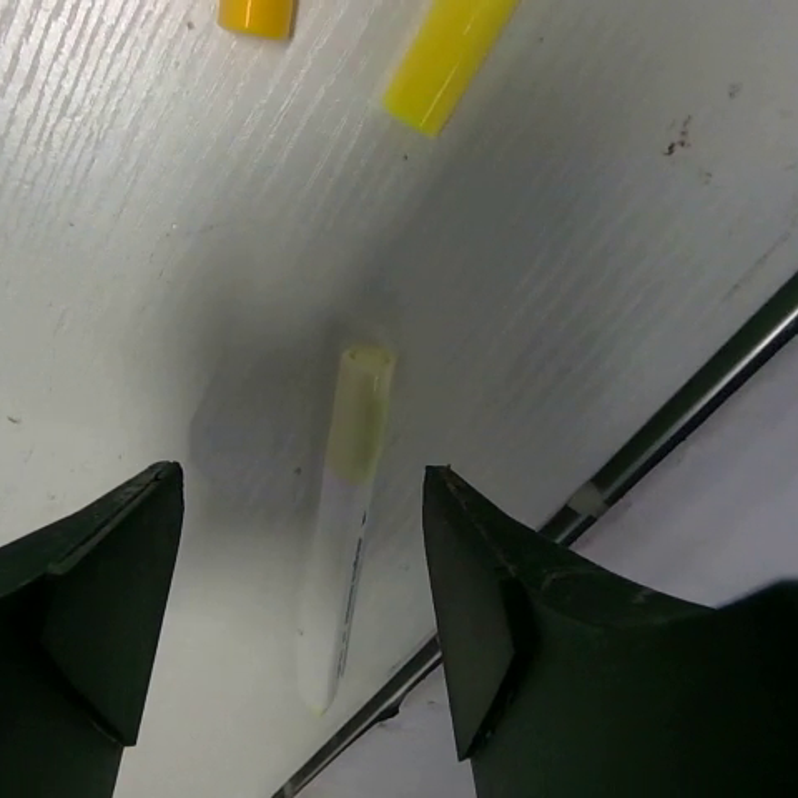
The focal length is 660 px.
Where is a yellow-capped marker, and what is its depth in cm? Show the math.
Pixel: (453, 45)
Edge pixels: (418, 35), (477, 71)
Span in pixels = √((477 - 418)² + (71 - 35)²) = 69 px
Real span ≈ 1.2 cm
Distance = focal length × real span / span in pixels = 660 × 1.2 / 69 = 11.5 cm
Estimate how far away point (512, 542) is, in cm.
9.6
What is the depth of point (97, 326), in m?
0.142
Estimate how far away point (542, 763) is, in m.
0.072
